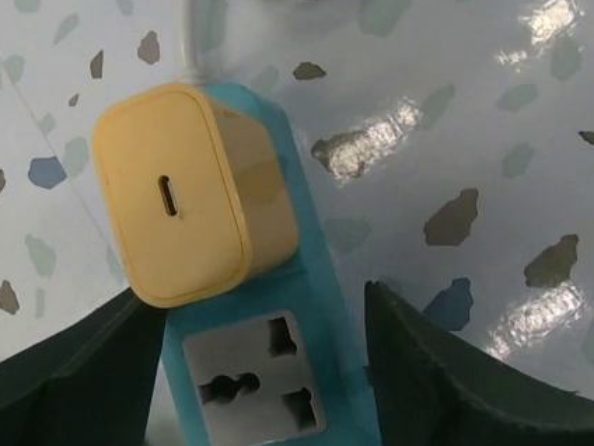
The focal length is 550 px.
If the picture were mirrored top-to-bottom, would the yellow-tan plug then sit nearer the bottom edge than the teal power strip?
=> yes
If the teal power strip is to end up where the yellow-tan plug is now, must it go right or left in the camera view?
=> left
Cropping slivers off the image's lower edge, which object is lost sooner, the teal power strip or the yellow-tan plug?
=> the teal power strip
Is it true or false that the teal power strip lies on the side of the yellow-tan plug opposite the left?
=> true
